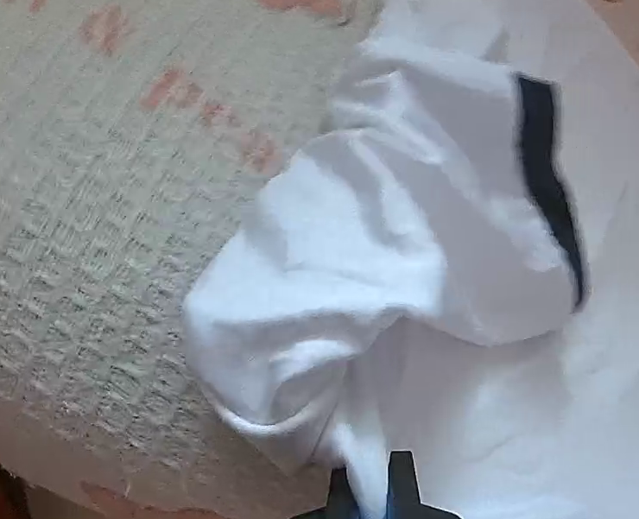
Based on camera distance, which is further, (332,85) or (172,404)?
(332,85)

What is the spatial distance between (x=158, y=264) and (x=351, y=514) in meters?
0.086

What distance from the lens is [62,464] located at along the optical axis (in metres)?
0.125

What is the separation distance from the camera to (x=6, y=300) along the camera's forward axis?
120mm

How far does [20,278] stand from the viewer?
0.406ft

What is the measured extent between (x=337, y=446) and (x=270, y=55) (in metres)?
0.145

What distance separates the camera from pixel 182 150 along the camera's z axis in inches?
6.33

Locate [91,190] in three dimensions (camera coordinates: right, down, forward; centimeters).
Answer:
(-6.5, -2.1, 14.2)

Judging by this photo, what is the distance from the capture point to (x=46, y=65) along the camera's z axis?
14.5cm

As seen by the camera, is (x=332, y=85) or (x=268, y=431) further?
(x=332, y=85)

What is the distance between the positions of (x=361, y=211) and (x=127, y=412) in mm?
82

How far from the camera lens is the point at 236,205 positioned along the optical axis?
0.163m

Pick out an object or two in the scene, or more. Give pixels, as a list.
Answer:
- navy cuff (552, 191)
- T-shirt (509, 382)

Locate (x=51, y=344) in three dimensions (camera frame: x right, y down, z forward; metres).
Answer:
(-0.069, 0.019, 0.123)

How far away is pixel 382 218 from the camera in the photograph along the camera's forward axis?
5.55 inches

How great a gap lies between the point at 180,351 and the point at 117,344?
1.7 cm

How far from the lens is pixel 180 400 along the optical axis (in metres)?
0.135
